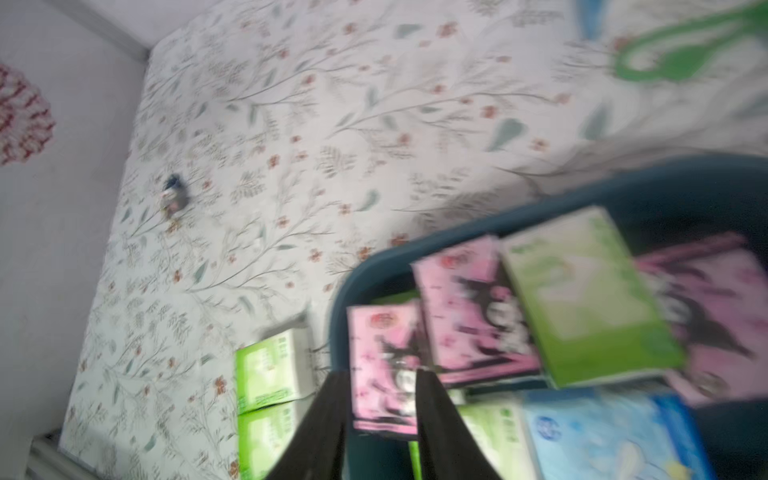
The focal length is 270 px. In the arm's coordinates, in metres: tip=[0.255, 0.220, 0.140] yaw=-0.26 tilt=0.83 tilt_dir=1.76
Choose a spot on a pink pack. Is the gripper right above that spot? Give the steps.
Pink pack: pixel (386, 353)
Going straight down, the gripper lands at: (432, 359)
Offset right in the picture ≈ -0.028 m
Offset up in the picture ≈ 0.002 m
Picture right, in the arm's axes = (cos(yaw), sin(yaw)) = (cos(-0.26), sin(-0.26)) = (0.966, -0.257)
Picture up, in the arm's axes = (-sin(yaw), cos(yaw)) = (0.257, 0.966)
Move = offset right * picture right + offset up * picture up = -0.028 * (0.966, -0.257) + 0.002 * (0.257, 0.966) = (-0.027, 0.009) m
New position = tip + move = (0.255, 0.220) + (-0.027, 0.009) = (0.228, 0.229) m
Distance to move = sqrt((-0.027)^2 + 0.009^2) = 0.028 m
Lined up (within 0.02 m)? 0.028 >= 0.02, so no
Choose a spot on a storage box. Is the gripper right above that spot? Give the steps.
Storage box: pixel (374, 266)
Going straight down, the gripper lands at: (432, 359)
Offset right in the picture ≈ -0.037 m
Offset up in the picture ≈ 0.052 m
Picture right, in the arm's axes = (cos(yaw), sin(yaw)) = (cos(-0.26), sin(-0.26)) = (0.966, -0.257)
Picture up, in the arm's axes = (-sin(yaw), cos(yaw)) = (0.257, 0.966)
Move = offset right * picture right + offset up * picture up = -0.037 * (0.966, -0.257) + 0.052 * (0.257, 0.966) = (-0.022, 0.060) m
New position = tip + move = (0.255, 0.220) + (-0.022, 0.060) = (0.233, 0.280) m
Distance to move = sqrt((-0.022)^2 + 0.060^2) = 0.064 m
Lined up (within 0.02 m)? 0.064 >= 0.02, so no
